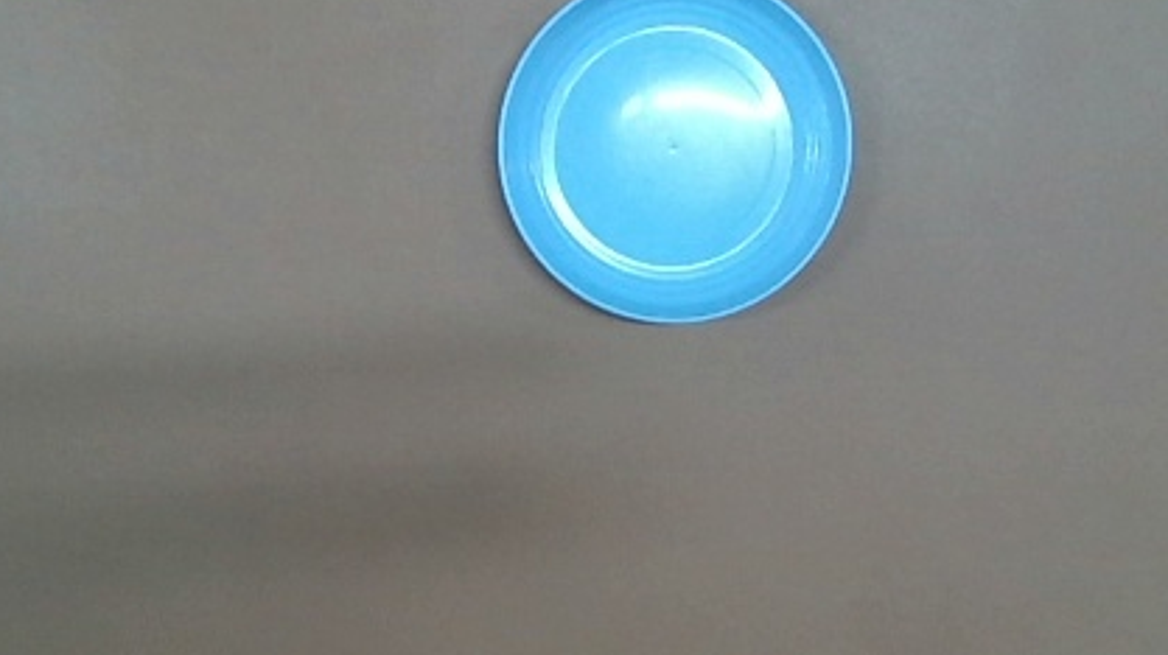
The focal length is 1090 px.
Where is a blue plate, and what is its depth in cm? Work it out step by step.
Position in the image: (676, 132)
Edge pixels: (499, 145), (850, 145)
Span in the image = 850 − 499 = 351 px
True span ≈ 19.5 cm
Depth = focal length × true span ÷ span in the image = 1090 × 19.5 ÷ 351 = 60.6 cm
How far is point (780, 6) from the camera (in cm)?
59.3
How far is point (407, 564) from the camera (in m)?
0.665
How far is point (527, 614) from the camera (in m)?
0.668
